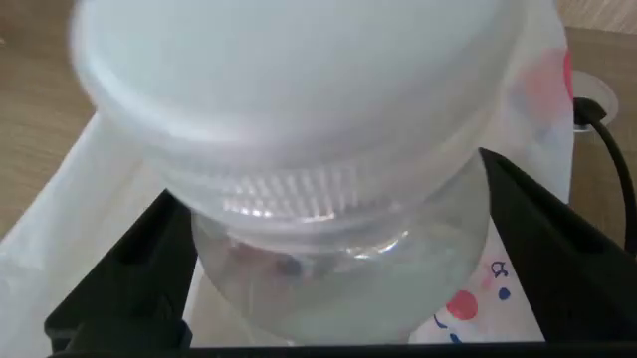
The scene depth at the spot at pixel 48,270 is 221mm.
Measured from the camera, the spot at pixel 9,338 is 203mm away.
Between the spot at pixel 599,149 and the spot at pixel 56,148, the one closer to the camera is the spot at pixel 599,149.
The estimated depth of the spot at pixel 23,333 from the camera is 203mm.
The camera sees the spot at pixel 611,126 at a depth of 224mm.
Seen from the camera, the spot at pixel 4,283 lies at a depth of 222mm.
The spot at pixel 23,333 lies at a distance from the spot at pixel 9,338 of about 9mm.
